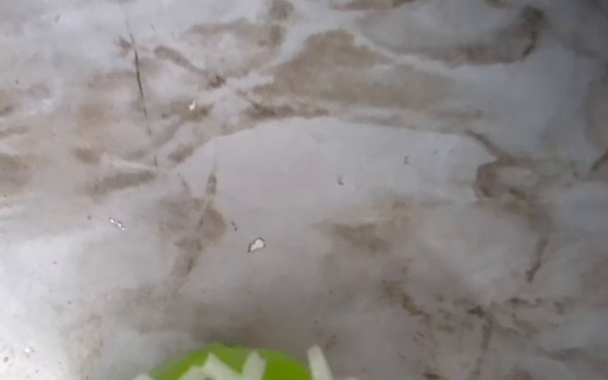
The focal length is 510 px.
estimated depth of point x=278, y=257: 131 mm
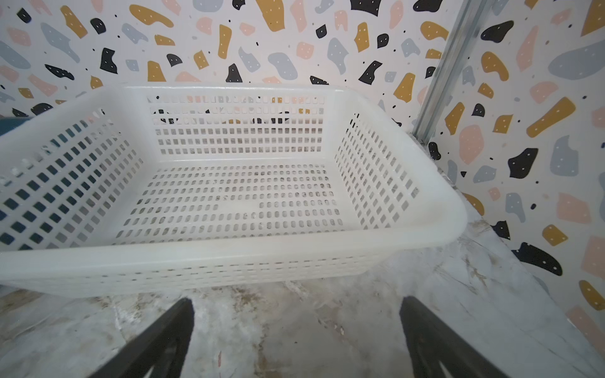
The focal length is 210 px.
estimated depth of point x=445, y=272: 219 mm
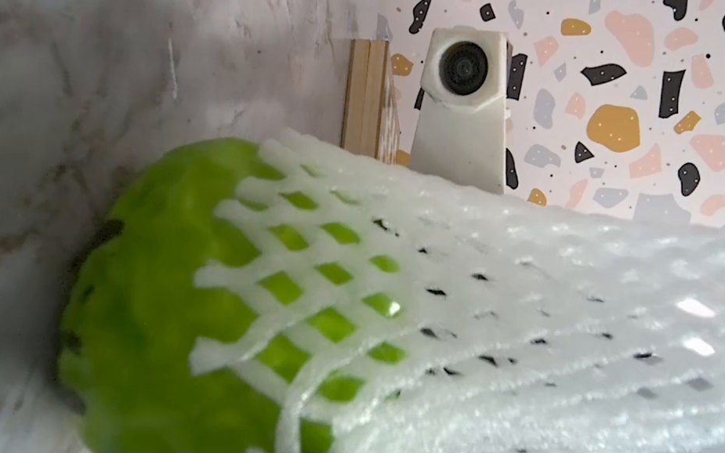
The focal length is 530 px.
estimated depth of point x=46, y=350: 104 mm
